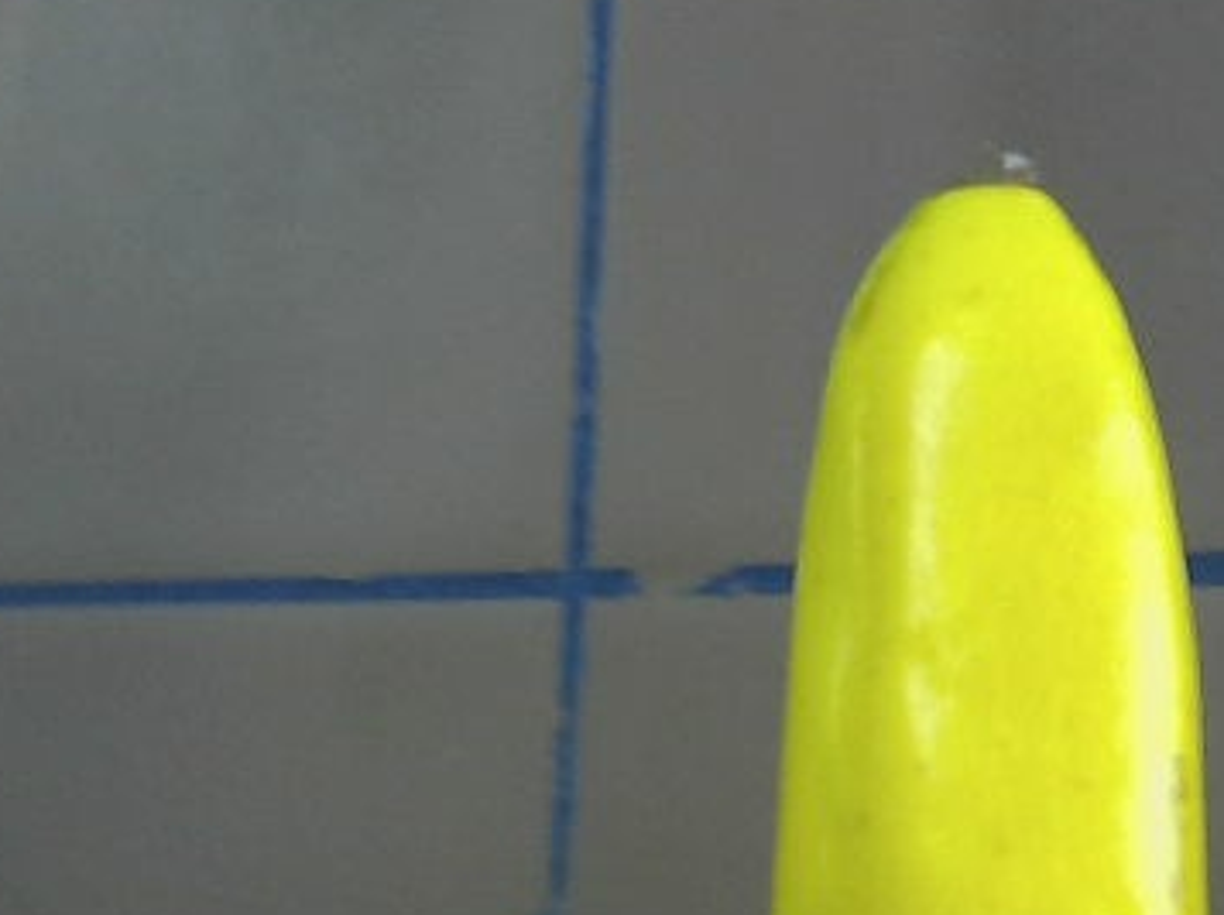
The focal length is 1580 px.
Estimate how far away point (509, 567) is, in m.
0.542
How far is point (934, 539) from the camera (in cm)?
12.6
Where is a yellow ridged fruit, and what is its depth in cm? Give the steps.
Pixel: (989, 882)
Endpoints: (780, 834), (1201, 834)
Apparent span = 1201 - 780 = 421 px
True span ≈ 3.4 cm
Depth = focal length × true span / apparent span = 1580 × 3.4 / 421 = 12.8 cm
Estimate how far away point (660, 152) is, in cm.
53.6
